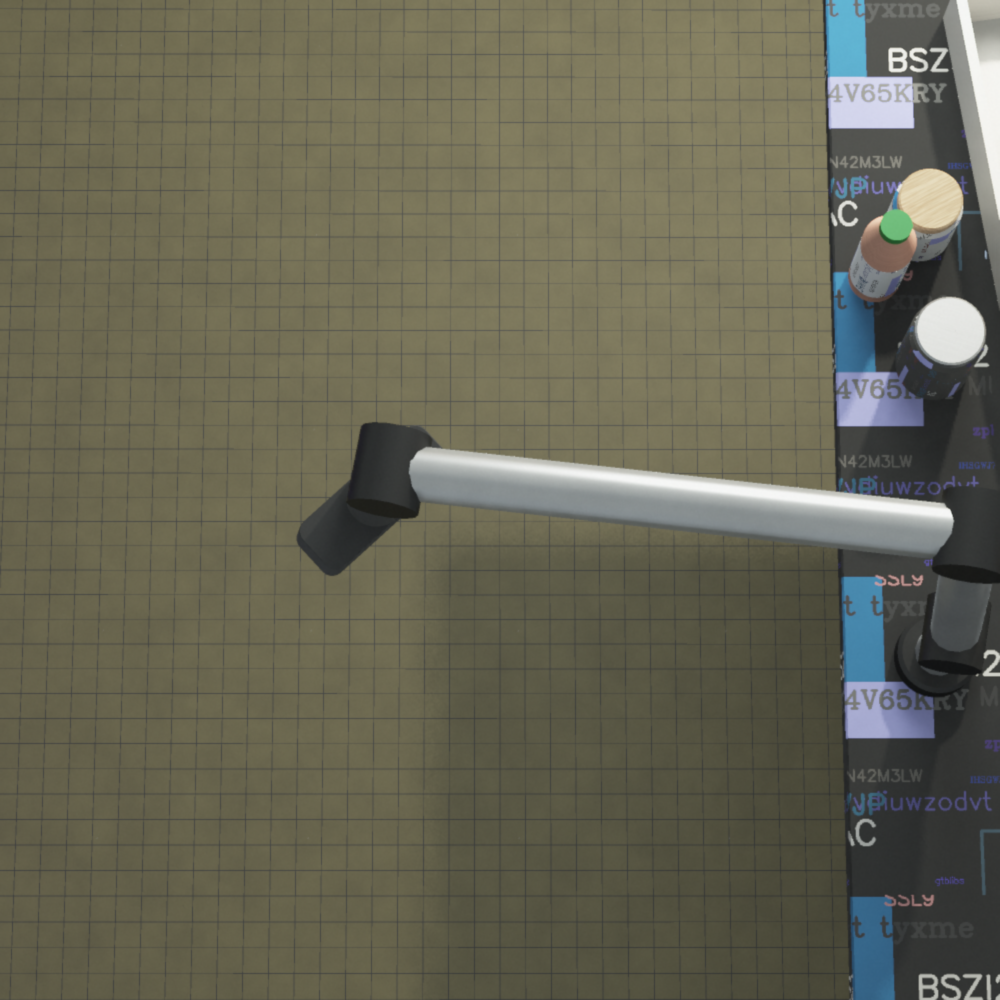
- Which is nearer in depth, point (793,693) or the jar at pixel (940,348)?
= jar at pixel (940,348)
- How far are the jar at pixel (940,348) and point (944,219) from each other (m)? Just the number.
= 0.14
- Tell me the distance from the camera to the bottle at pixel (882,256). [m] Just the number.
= 2.78
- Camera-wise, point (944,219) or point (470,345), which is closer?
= point (944,219)
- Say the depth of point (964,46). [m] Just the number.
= 2.88
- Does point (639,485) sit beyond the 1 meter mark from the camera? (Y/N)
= Y
